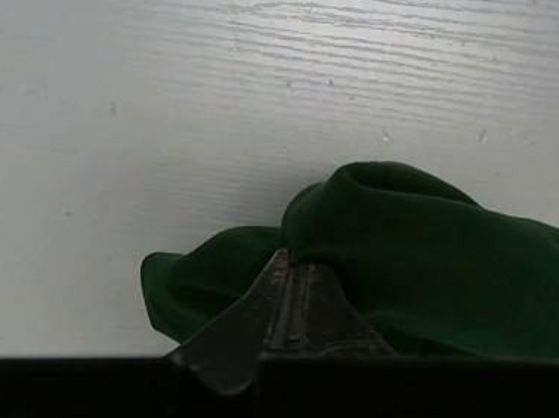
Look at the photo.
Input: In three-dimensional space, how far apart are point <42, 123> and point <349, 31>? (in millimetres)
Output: 143mm
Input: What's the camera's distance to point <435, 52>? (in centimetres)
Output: 25.1cm
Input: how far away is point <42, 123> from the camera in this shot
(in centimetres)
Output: 26.7cm
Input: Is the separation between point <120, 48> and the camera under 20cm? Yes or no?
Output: no
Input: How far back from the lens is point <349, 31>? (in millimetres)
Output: 252mm
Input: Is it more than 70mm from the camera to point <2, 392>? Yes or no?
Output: no
